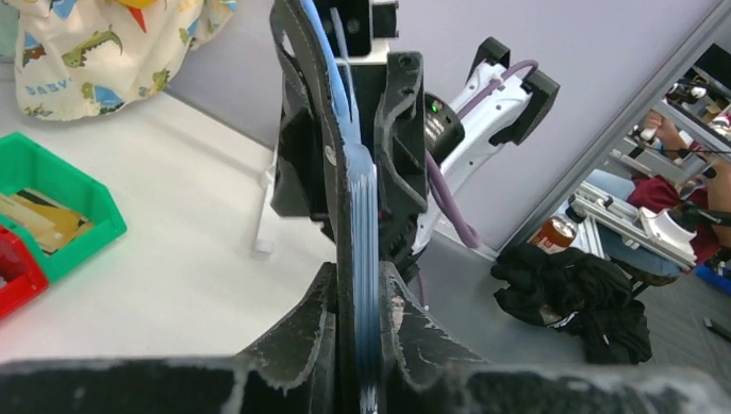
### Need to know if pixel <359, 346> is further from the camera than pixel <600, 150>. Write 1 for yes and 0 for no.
0

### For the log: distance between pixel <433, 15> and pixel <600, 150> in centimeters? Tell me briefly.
From pixel <433, 15> to pixel <600, 150> it is 38.2 cm.

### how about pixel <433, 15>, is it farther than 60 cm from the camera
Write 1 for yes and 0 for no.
1

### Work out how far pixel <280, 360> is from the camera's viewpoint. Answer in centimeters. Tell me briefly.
The depth of pixel <280, 360> is 7.1 cm.

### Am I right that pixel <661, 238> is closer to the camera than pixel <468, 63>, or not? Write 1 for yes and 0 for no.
0

